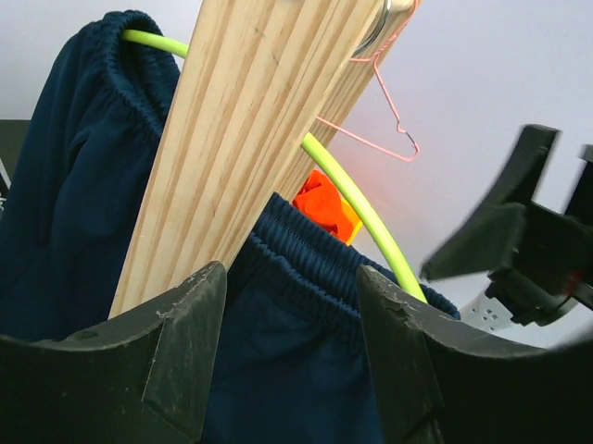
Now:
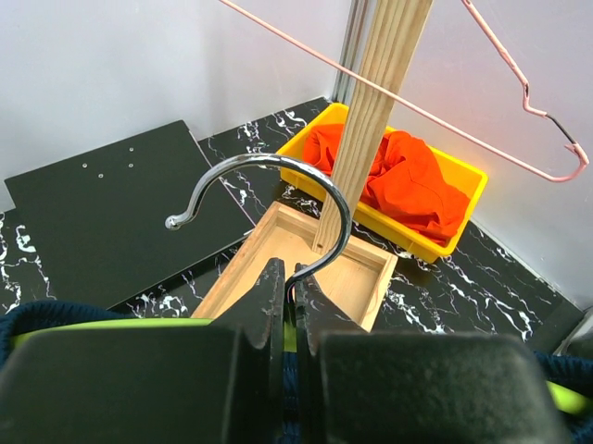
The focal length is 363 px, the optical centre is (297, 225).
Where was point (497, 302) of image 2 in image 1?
hidden
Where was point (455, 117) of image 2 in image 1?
[349, 172]
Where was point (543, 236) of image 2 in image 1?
hidden
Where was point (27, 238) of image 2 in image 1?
out of view
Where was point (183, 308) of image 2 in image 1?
hidden
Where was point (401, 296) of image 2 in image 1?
hidden
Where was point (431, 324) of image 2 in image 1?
hidden
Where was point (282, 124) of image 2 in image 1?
hidden
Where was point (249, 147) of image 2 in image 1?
hidden
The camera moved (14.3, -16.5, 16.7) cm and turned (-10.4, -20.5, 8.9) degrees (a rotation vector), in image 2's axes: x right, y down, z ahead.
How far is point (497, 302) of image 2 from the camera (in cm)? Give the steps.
In image 1: hidden, so can't triangulate
Depth ≈ 63.0 cm
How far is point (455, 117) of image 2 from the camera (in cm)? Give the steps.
In image 1: (349, 172)
Lens distortion: small
Corrected for the turn = (349, 172) rotated by (10.4, 20.5, -8.9) degrees = (485, 70)
Shift in y = 70 − 117 = -47 px
Pixels from centre = 70 − 225 = -155 px
Depth = (focal length × move down − pixels from centre × move ahead) / shift = (363 × (-16.5) − (-155) × 16.7) / (-47) = (-5989.5 − (-2588.5)) / (-47) = -3401 / (-47) = 72.4 cm
